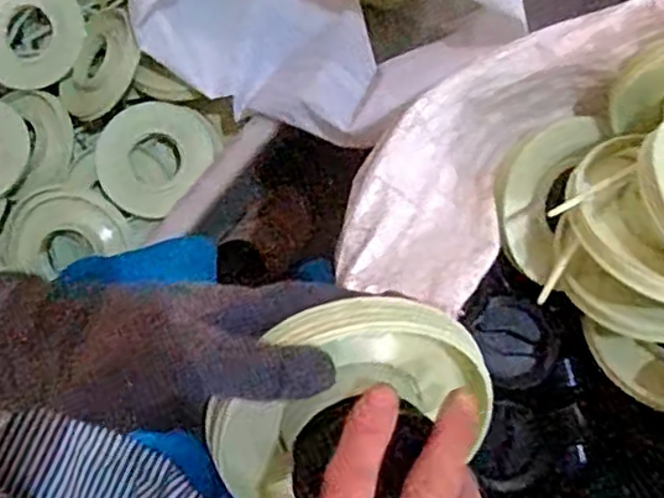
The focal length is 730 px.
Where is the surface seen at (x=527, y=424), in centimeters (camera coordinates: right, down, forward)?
(14.2, 12.8, 57.5)

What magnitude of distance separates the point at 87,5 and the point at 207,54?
6.86 inches

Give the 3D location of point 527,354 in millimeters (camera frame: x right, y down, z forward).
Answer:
(145, 77, 582)

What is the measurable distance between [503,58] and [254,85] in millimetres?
289

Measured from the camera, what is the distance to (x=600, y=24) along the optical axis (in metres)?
0.52

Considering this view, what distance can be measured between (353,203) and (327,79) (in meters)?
0.22

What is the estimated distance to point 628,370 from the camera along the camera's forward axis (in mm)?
562

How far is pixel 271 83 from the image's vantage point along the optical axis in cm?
70.6

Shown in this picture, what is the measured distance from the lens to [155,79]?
79.1 centimetres

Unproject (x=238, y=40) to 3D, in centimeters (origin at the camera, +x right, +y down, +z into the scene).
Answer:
(-10.2, -22.7, 76.2)

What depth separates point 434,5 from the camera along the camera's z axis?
1.03 meters

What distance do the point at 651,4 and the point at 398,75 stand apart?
21.1 centimetres

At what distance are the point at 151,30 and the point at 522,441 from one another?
52.6 cm

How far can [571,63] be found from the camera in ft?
1.76

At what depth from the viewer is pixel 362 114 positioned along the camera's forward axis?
2.112 feet

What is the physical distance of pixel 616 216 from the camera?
1.694 ft

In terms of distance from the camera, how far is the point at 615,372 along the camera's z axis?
22.29 inches
